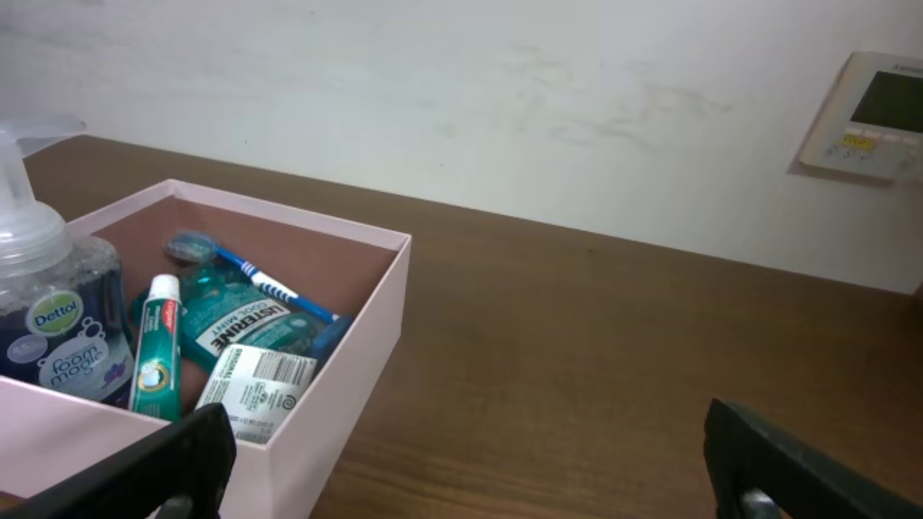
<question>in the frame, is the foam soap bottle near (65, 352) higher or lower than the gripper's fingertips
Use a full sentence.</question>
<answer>In the frame, the foam soap bottle near (65, 352) appears higher than the gripper's fingertips.</answer>
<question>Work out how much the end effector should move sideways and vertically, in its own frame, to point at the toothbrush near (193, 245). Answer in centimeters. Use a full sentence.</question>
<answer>The in-plane displacement from the gripper axis to the toothbrush near (193, 245) amounts to 20.3 centimeters left and 6.8 centimeters down.</answer>
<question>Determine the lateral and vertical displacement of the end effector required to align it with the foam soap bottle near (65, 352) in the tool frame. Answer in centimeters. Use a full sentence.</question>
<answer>To line the gripper up with the foam soap bottle near (65, 352) in its own frame, it should move 20.0 centimeters left and 7.1 centimeters down.</answer>
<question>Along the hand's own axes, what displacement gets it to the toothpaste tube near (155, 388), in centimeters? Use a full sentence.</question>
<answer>Measured from the fingertips in gripper coordinates, the toothpaste tube near (155, 388) lies 17.2 centimeters left, 10.6 centimeters down and 13.6 centimeters forward.</answer>
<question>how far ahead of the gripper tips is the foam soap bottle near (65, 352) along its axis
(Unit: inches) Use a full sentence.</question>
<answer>The approach-axis offset between the TCP and the foam soap bottle near (65, 352) is 4.8 inches.</answer>
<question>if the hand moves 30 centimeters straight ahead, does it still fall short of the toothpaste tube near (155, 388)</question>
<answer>no</answer>
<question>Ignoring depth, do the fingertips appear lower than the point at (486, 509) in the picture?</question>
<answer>No.</answer>
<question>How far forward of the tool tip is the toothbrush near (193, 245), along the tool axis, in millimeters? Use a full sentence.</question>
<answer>In the pointing direction, the distance still to close between the jaws and the toothbrush near (193, 245) is 253 millimeters.</answer>
